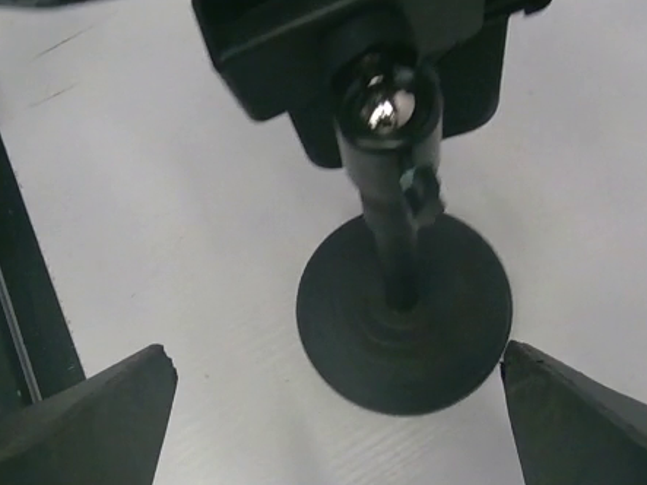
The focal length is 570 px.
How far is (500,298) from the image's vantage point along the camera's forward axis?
0.946 ft

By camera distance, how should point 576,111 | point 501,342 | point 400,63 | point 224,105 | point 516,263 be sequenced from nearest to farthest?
point 400,63 < point 501,342 < point 516,263 < point 576,111 < point 224,105

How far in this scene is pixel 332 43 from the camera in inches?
5.76

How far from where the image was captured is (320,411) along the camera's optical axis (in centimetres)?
28.9

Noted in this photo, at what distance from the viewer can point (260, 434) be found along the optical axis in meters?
0.289

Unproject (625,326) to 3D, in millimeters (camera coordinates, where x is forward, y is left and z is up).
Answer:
(280, -153, -42)

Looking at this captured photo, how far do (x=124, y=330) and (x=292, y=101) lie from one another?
21.2 cm

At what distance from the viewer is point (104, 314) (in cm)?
33.2

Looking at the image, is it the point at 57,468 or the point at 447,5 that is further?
the point at 447,5

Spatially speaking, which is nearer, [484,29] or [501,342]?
[484,29]

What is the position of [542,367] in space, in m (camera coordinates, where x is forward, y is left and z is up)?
(0.119, -0.047, -0.027)

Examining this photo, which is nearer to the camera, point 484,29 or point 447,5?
point 447,5

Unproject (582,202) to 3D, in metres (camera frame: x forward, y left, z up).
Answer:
(0.310, -0.142, 0.022)

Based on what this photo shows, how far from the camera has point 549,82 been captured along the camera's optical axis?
34.3 centimetres

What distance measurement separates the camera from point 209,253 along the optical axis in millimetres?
337

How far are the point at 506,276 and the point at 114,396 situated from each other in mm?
229

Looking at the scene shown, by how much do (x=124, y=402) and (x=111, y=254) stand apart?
9.77 inches

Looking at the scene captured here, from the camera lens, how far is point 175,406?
0.994 feet

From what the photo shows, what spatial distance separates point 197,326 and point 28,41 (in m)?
0.264

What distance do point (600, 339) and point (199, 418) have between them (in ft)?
0.695

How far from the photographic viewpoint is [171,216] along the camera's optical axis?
1.152 feet

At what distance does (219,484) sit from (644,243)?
255 mm

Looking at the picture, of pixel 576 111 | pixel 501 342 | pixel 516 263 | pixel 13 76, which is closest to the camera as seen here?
pixel 501 342
